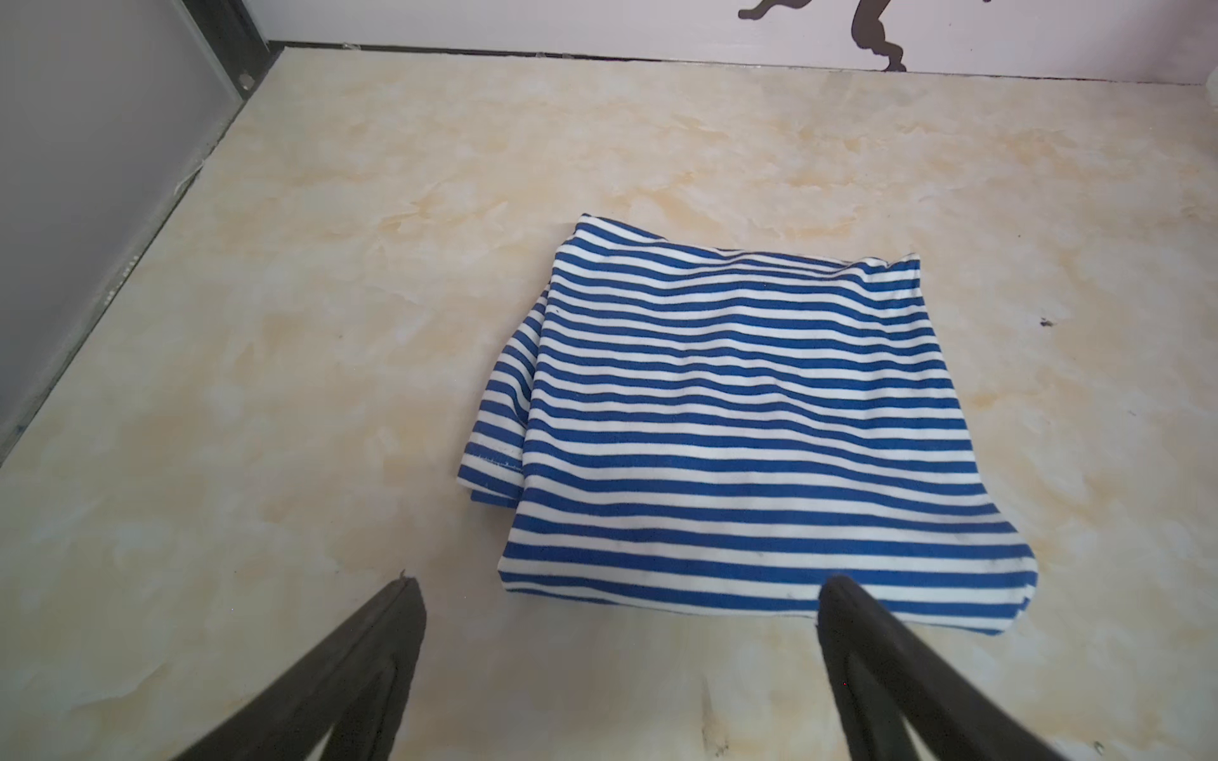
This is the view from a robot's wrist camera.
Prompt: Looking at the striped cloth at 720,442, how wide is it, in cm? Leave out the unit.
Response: 22.9

